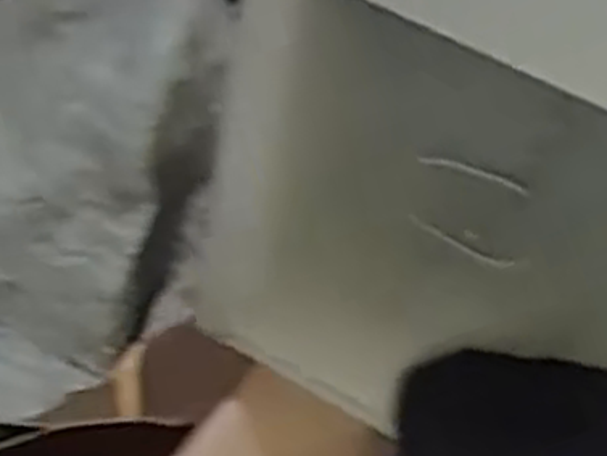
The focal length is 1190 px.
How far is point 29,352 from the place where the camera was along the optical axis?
2.806ft

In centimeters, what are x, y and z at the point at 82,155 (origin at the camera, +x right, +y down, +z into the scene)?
(-16.7, -5.5, 90.2)

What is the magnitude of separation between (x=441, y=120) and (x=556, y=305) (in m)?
0.115

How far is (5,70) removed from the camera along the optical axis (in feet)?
3.205

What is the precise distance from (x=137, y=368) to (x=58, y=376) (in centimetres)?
13.4

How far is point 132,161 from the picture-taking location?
89.2cm

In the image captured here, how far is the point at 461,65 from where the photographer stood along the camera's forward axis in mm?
604

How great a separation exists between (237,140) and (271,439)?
0.629 ft

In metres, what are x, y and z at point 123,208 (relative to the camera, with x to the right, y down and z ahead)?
(-0.135, -0.014, 0.889)

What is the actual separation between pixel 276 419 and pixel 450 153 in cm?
19.4

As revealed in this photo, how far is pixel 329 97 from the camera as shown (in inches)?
24.43

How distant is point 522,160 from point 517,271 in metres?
0.070

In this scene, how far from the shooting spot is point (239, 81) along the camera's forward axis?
612mm

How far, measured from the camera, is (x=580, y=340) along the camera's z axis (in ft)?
1.911

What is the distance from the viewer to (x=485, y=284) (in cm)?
58.8

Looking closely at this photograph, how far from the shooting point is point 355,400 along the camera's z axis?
545 mm

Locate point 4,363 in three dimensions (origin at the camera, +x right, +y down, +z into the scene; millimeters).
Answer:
(-217, 98, 850)
